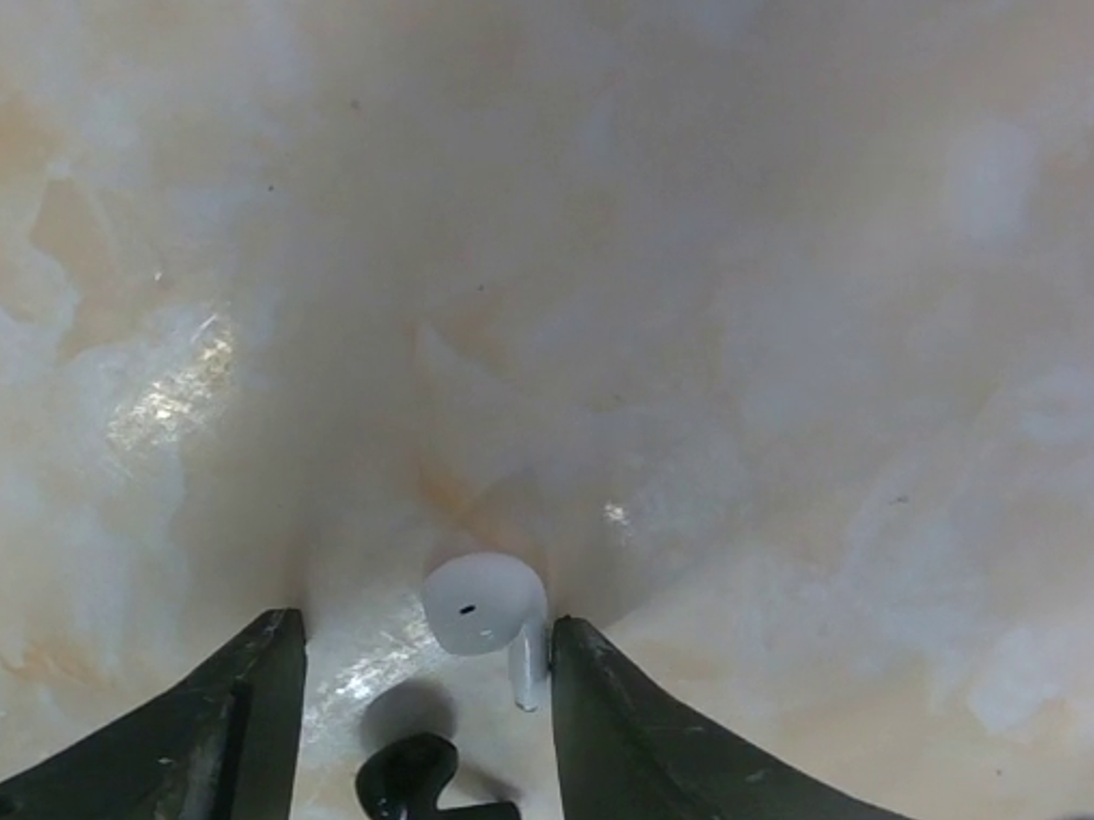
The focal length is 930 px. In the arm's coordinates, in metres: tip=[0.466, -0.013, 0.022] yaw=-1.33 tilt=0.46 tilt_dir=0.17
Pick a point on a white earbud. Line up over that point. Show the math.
White earbud: at (481, 590)
Going straight down, the gripper lands at: (417, 624)
Offset right in the image ≈ 0.011 m
Offset up in the image ≈ 0.006 m
Image right, in the arm's axes = (cos(yaw), sin(yaw)) = (cos(-1.33), sin(-1.33)) = (0.238, -0.971)
Image up, in the arm's axes = (-sin(yaw), cos(yaw)) = (0.971, 0.238)
Move = offset right × image right + offset up × image up = 0.011 × (0.238, -0.971) + 0.006 × (0.971, 0.238) = (0.008, -0.009) m
New position = tip + move = (0.466, -0.013) + (0.008, -0.009) = (0.474, -0.022) m
Length of the move = √(0.008² + (-0.009)²) = 0.012 m
Lined up before the move (within 0.02 m)? 0.012 < 0.02, so yes
